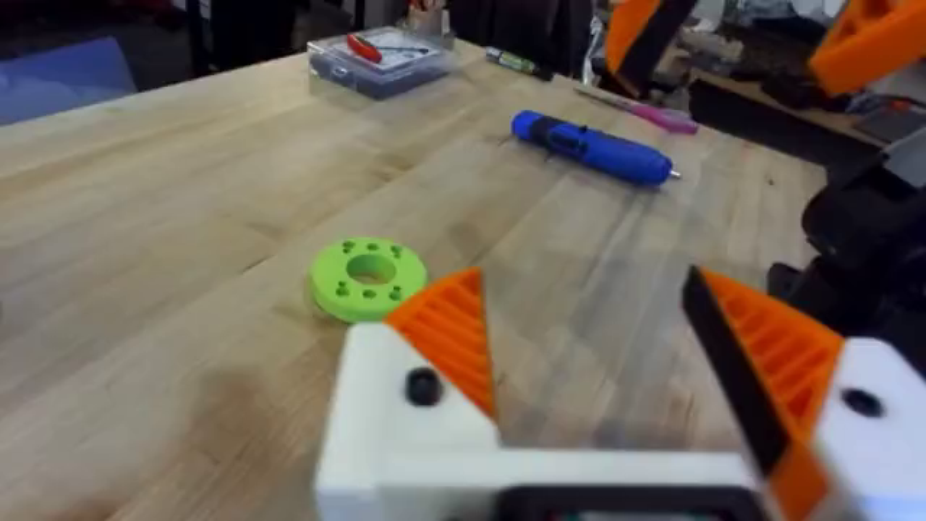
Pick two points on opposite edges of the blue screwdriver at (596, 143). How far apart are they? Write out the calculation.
Physical span ≈ 4.7 cm
Edges: (589, 168), (601, 130)
Span in the image = sqrt((601 - 589)^2 + (168 - 130)^2) = 40 px
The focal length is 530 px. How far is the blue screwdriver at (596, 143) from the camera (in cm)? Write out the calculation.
Distance from the camera = focal length * physical span / span in the image = 530 * 4.7 / 40 = 62.3 cm
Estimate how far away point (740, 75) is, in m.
1.797
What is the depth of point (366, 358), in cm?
11.6
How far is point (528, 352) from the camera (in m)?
0.395
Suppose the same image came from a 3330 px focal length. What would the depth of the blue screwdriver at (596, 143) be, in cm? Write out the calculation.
Distance from the camera = focal length * physical span / span in the image = 3330 * 4.7 / 40 = 391.3 cm
